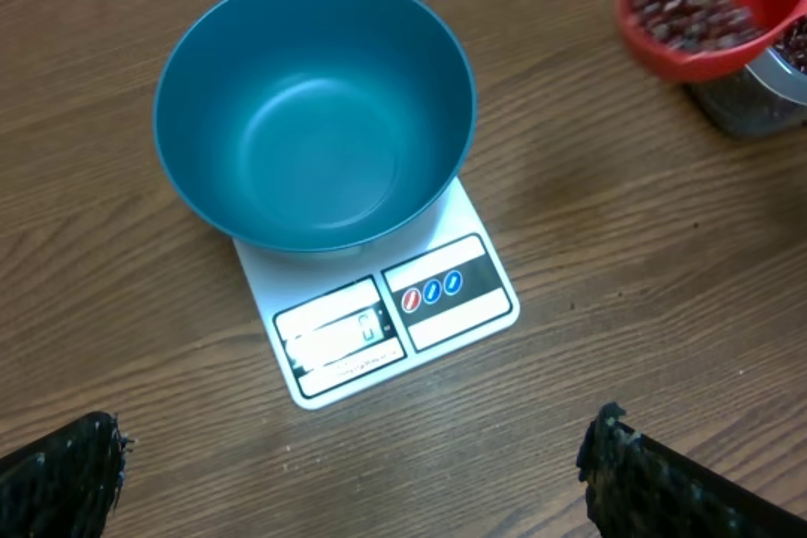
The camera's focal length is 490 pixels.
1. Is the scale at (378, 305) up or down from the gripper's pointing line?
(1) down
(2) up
1
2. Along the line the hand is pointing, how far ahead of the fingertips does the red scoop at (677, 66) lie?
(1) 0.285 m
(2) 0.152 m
2
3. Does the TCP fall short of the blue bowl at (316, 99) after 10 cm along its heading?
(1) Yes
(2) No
1
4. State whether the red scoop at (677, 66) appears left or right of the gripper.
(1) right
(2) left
1
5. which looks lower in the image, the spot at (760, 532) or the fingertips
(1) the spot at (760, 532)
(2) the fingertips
1
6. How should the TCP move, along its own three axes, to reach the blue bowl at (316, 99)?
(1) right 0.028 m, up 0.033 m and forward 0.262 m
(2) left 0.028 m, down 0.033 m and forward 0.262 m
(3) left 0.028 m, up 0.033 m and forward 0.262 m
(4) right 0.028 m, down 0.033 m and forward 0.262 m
3
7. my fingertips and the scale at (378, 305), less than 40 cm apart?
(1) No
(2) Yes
2
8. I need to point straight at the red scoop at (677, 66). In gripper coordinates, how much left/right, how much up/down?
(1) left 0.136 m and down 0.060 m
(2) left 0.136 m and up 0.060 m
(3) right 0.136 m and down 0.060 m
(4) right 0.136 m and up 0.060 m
4
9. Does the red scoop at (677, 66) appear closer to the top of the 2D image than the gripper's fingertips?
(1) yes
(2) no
1
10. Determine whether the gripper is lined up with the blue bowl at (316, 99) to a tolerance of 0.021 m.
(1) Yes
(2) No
2
